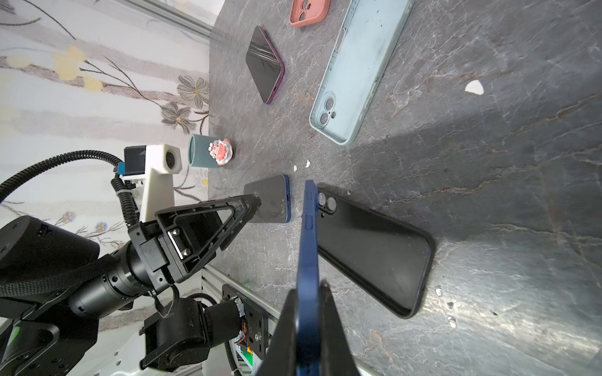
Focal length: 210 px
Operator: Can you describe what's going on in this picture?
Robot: A gripper is holding a slim blue object over a grey stone-look surface, where phones and phone cases are spread out. Another robot arm with a black gripper and thick cables reaches in from the left. Behind it is a pale wall covering decorated with flowers and branches.
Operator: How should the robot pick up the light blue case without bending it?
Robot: It should grip the case gently by its edges and avoid squeezing hard, since the case may flex.
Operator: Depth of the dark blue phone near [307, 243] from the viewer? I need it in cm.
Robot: 9.5
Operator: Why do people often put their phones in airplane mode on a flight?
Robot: It turns off the phone's cellular signal, which airlines ask for to avoid possible radio interference.
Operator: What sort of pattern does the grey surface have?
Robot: It has a marble-like pattern with irregular veins and mottled patches.
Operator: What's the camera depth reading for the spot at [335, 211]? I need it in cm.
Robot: 25.0
